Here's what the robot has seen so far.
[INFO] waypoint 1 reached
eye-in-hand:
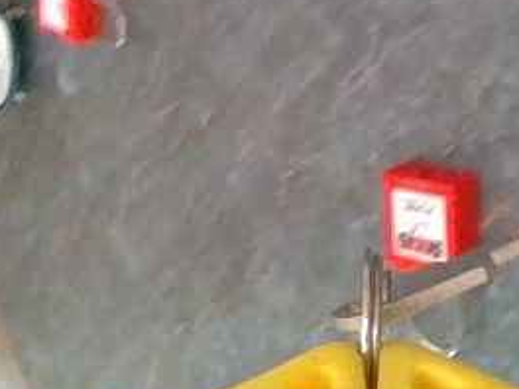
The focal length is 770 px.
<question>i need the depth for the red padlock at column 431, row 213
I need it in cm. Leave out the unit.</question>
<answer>32.0</answer>
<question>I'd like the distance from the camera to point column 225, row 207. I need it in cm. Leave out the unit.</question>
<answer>46.1</answer>
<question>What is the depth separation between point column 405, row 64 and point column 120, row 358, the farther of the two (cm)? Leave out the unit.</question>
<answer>27.7</answer>
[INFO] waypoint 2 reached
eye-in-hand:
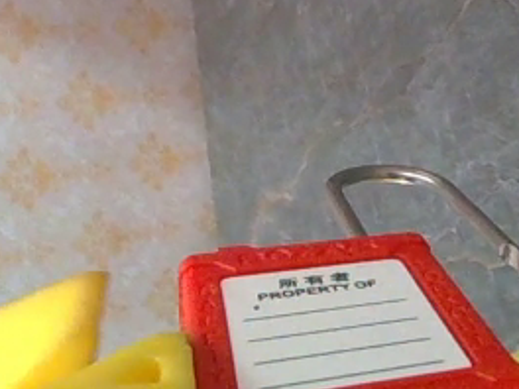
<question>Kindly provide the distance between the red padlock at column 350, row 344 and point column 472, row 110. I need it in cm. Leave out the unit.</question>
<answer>27.7</answer>
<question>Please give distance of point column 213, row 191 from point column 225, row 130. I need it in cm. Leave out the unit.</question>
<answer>8.0</answer>
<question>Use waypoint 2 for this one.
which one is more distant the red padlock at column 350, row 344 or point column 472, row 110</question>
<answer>point column 472, row 110</answer>
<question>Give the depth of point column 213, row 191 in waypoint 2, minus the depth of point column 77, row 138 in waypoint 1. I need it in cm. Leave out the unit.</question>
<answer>18.5</answer>
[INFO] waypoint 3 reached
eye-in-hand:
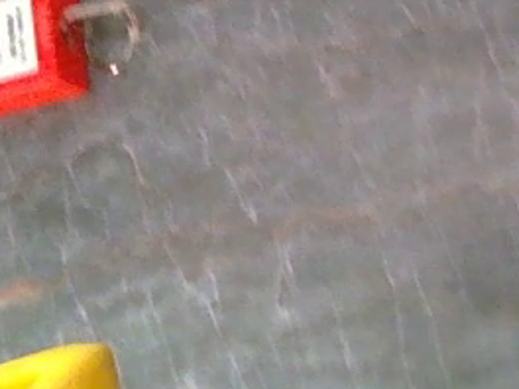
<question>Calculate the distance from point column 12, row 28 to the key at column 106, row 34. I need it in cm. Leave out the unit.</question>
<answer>3.0</answer>
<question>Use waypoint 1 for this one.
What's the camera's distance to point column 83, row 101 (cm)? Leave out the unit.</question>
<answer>55.0</answer>
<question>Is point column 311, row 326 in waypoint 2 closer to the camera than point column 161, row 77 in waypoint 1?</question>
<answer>yes</answer>
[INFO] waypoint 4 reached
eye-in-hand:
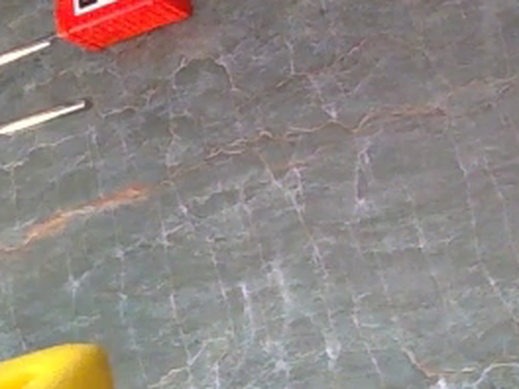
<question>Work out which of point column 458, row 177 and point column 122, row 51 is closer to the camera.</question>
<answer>point column 458, row 177</answer>
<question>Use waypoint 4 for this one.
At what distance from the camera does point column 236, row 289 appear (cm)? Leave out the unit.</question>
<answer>26.0</answer>
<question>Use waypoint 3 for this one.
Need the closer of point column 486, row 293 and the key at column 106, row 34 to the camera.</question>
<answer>point column 486, row 293</answer>
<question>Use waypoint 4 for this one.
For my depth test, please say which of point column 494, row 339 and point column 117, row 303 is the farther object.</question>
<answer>point column 117, row 303</answer>
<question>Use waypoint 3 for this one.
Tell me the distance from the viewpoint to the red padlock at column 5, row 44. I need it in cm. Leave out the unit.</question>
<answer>25.3</answer>
